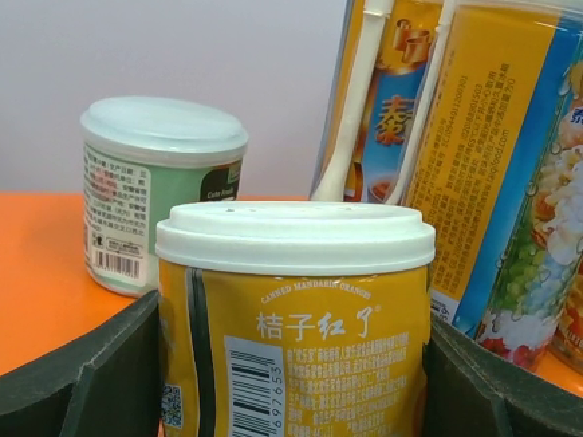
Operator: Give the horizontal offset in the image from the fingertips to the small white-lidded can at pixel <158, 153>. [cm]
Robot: 5.1 centimeters to the left
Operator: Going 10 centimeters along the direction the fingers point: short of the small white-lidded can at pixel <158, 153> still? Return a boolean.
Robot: False
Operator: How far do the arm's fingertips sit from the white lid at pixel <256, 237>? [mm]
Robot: Approx. 58 millimeters
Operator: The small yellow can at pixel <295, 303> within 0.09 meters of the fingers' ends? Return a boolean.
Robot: True
